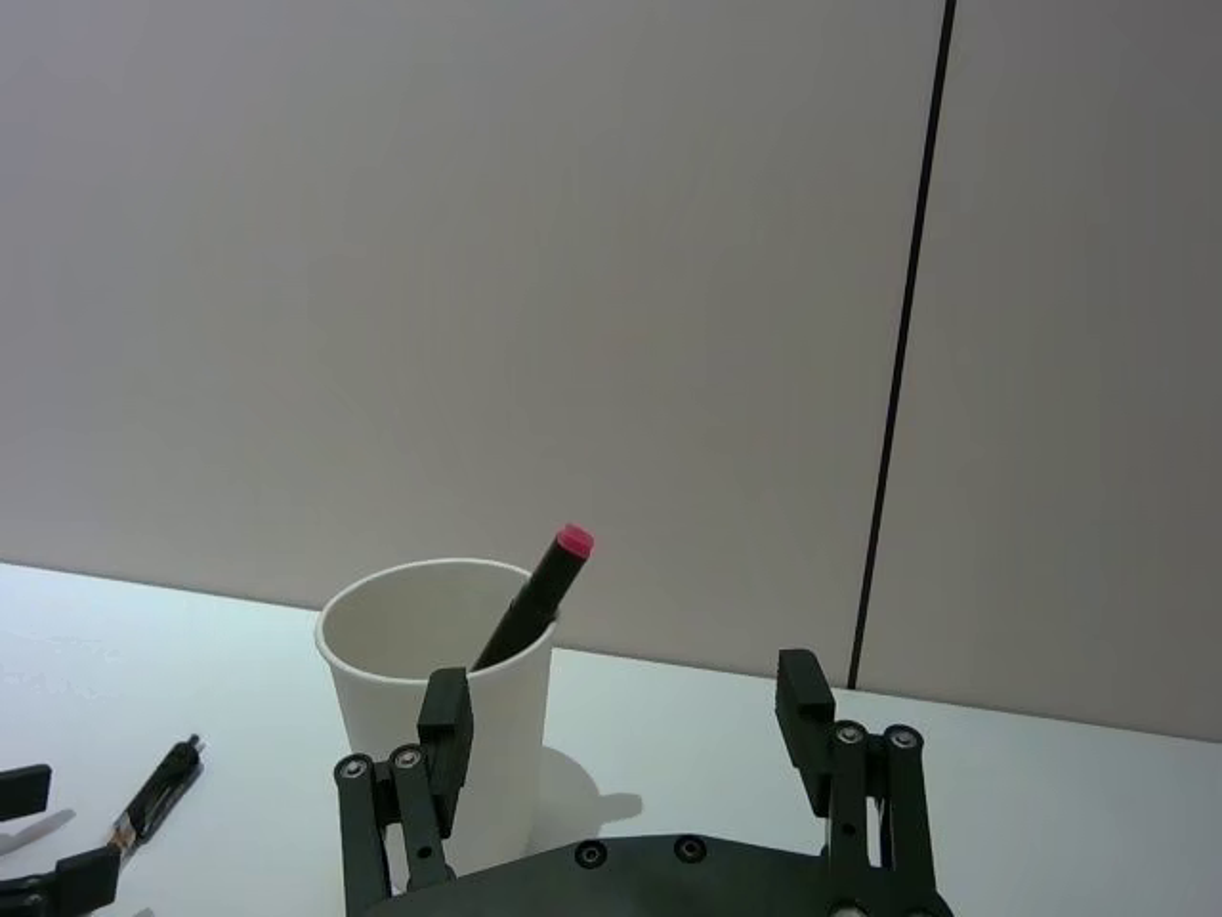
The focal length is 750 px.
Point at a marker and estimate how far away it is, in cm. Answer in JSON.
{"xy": [531, 610], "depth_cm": 26.6}
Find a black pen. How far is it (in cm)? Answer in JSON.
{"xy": [180, 768], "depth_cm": 34.7}
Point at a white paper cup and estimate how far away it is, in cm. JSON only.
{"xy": [413, 619], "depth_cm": 30.9}
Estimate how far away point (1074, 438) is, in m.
0.337
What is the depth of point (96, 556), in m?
0.534
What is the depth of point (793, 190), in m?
0.328
